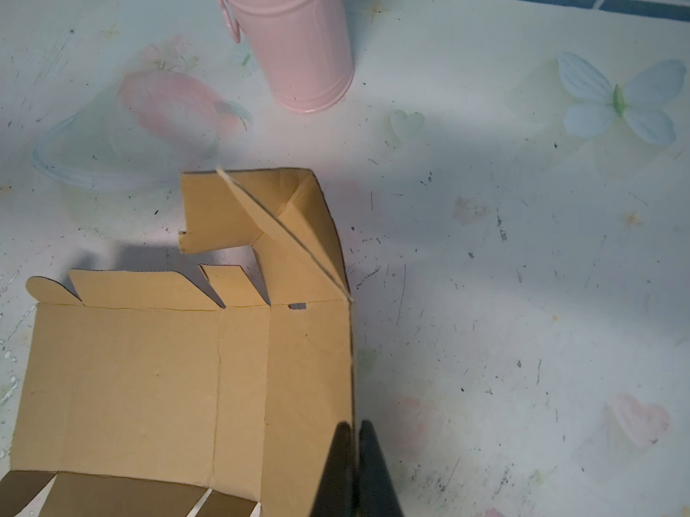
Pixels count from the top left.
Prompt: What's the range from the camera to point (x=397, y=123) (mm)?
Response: Roughly 297 millimetres

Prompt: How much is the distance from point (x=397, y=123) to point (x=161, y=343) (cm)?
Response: Roughly 30.1 centimetres

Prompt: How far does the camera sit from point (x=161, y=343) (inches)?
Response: Roughly 10.7 inches

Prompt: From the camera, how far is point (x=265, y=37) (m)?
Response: Roughly 0.238 metres

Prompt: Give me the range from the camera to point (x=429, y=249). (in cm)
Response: Roughly 26.4 centimetres

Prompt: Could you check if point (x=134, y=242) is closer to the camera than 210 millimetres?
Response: No

